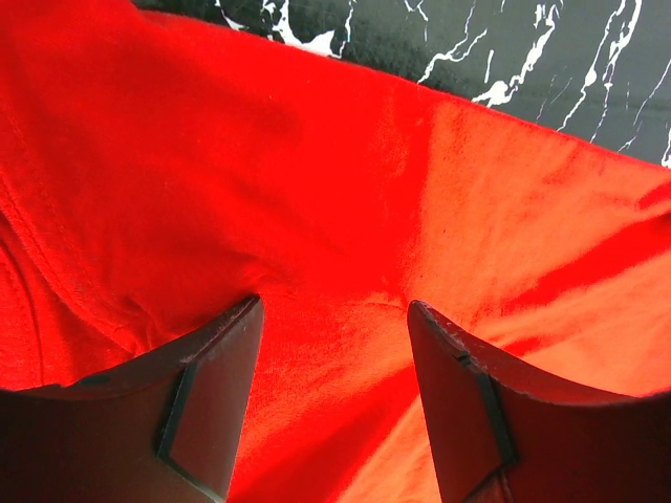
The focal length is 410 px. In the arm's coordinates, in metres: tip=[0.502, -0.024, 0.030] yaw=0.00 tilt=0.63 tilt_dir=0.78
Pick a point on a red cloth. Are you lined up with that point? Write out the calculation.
Red cloth: at (192, 165)
Going straight down, the gripper lands at: (317, 292)
Error right in the picture ≈ -0.040 m
Error up in the picture ≈ 0.053 m
Picture right, in the arm's axes = (cos(yaw), sin(yaw)) = (cos(0.00), sin(0.00)) = (1.000, 0.000)
Picture up, in the arm's axes = (-sin(yaw), cos(yaw)) = (0.000, 1.000)
Move = error right × picture right + error up × picture up = -0.040 × (1.000, 0.000) + 0.053 × (0.000, 1.000) = (-0.040, 0.053) m
Target = tip + move = (0.502, -0.024) + (-0.040, 0.053) = (0.462, 0.029) m
Distance to move = √((-0.040)² + 0.053²) = 0.066 m
Lined up (within 0.02 m)? 0.066 ≥ 0.02, so no
